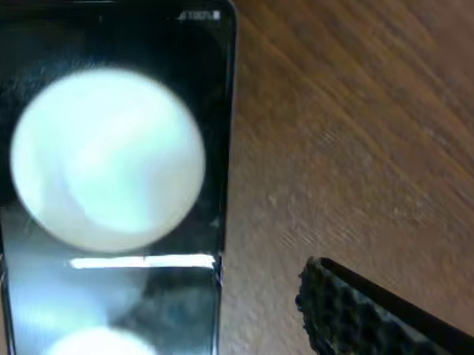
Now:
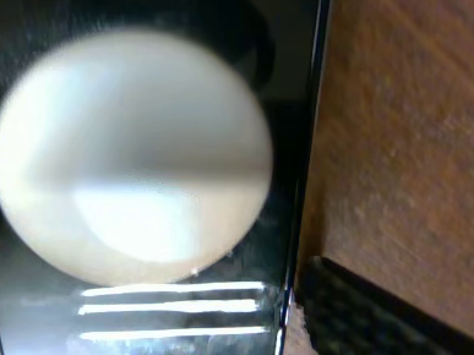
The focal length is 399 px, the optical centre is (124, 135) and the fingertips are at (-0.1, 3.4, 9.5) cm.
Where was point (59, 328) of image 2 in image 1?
[50, 285]
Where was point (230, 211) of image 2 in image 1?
[176, 196]
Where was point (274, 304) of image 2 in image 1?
[212, 268]
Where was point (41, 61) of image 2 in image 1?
[49, 86]
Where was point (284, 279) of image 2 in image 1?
[218, 248]
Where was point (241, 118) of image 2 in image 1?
[182, 127]
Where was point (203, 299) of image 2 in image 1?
[160, 262]
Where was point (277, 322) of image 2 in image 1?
[214, 283]
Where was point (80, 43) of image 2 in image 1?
[75, 75]
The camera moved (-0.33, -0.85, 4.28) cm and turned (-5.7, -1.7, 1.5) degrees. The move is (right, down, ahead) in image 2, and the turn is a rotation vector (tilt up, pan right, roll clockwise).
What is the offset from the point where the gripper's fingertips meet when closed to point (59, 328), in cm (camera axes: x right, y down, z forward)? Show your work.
Match in image 1: (50, 285)
Lens distortion: small
Corrected for the turn = (50, 285) rotated by (5.7, 1.7, -1.5) degrees = (68, 242)
Parallax in y = 242 - 328 = -86 px
Pixels from centre = 242 - 135 = 107 px
Depth = (focal length * move down - pixels from centre * move ahead) / parallax = (399 * (-0.85) - 107 * 4.28) / (-86) = (-339.15 - 457.96) / (-86) = -797.11 / (-86) = 9.3 cm
Right of the camera = (x - centre x) * depth / focal length = (59 - 124) * 9.3 / 399 = -1.5 cm
Down from the camera = (y - centre y) * depth / focal length = (328 - 135) * 9.3 / 399 = 4.5 cm
From the fingertips = (right, down, depth) - fingertips = (-1.5, 4.5, 9.3) - (-0.1, 3.4, 9.5) = (-1.4, 1.1, -0.2) cm
Is that point where the fingertips would close? yes
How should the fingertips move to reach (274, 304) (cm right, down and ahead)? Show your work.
Match in image 1: (212, 268)
Lens distortion: small
Corrected for the turn = (212, 268) rotated by (5.7, 1.7, -1.5) degrees = (225, 224)
Parallax in y = 224 - 304 = -80 px
Pixels from centre = 224 - 135 = 89 px
Depth = (focal length * move down - pixels from centre * move ahead) / parallax = (399 * (-0.85) - 89 * 4.28) / (-80) = (-339.15 - 380.92) / (-80) = -720.07 / (-80) = 9.0 cm
Right of the camera = (x - centre x) * depth / focal length = (274 - 124) * 9.0 / 399 = 3.4 cm
Down from the camera = (y - centre y) * depth / focal length = (304 - 135) * 9.0 / 399 = 3.8 cm
From the fingertips = (right, down, depth) - fingertips = (3.4, 3.8, 9.0) - (-0.1, 3.4, 9.5) = (3.5, 0.4, -0.5) cm
Is that point where the fingertips would close? maybe
